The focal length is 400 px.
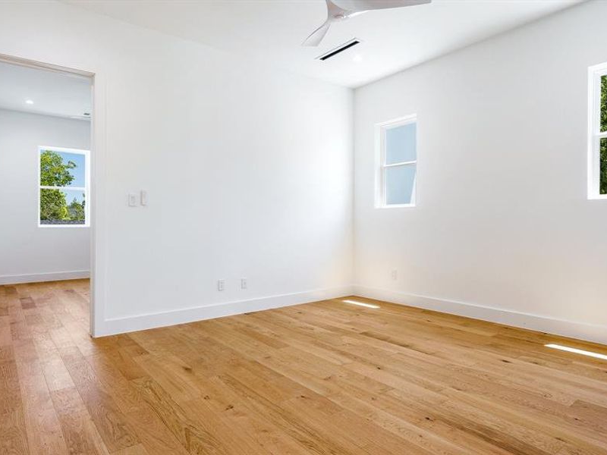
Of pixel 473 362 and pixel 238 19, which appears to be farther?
pixel 238 19

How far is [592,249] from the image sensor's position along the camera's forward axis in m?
3.40

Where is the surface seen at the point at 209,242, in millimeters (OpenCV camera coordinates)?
(-986, 154, 4126)

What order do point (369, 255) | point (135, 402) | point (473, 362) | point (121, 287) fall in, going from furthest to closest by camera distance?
point (369, 255), point (121, 287), point (473, 362), point (135, 402)

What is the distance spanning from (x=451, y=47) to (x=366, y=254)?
8.61 ft

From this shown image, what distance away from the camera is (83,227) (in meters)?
7.03

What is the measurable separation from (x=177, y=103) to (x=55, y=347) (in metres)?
2.43

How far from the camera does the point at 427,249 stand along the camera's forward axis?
4.64 metres

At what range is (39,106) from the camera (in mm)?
6124

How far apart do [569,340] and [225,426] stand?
9.92ft

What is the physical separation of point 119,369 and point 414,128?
13.5 ft

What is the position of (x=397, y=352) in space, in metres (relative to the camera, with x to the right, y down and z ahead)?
(0.72, 0.96, 3.10)

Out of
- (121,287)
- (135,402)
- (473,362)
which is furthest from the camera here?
(121,287)

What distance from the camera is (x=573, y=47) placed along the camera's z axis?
137 inches

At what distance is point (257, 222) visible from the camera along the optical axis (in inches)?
178

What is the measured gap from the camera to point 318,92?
17.0 feet

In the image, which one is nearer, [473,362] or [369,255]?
[473,362]

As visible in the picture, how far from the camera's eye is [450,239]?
14.5ft

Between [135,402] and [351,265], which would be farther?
[351,265]

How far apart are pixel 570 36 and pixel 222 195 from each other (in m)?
3.47

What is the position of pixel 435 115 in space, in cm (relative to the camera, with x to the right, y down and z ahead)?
(148, -127, 458)

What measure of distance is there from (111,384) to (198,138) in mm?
2482

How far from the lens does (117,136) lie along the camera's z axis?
3.50 m
